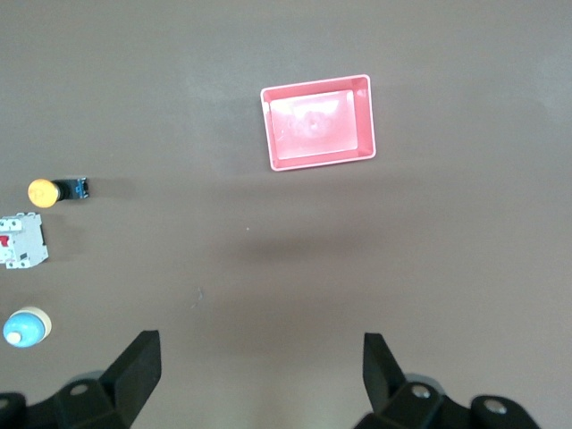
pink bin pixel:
(x=322, y=163)
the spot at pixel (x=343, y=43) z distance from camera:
50.3 cm
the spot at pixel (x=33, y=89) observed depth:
50.5 cm
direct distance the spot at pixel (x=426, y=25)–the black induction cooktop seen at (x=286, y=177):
no black induction cooktop in this image
